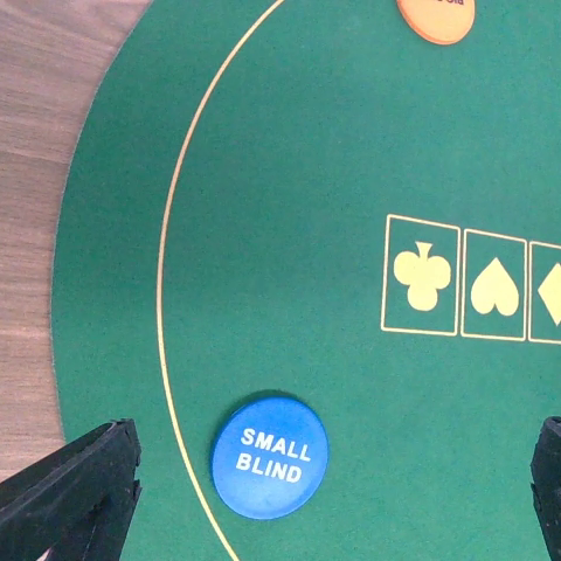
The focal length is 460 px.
Q: To have my jaws aim straight at the blue SMALL BLIND disc at (270, 457), which way in my camera view: up or down? Tell me briefly.
A: Down, as the camera sees it.
Q: What left-right shift would put the TCP in line with the blue SMALL BLIND disc at (270, 457)? Tell me briefly.
A: 0.025 metres to the left.
Q: Tell me the along-axis distance from the gripper's tips to the blue SMALL BLIND disc at (270, 457). Tell me briefly.
A: 0.065 metres more.
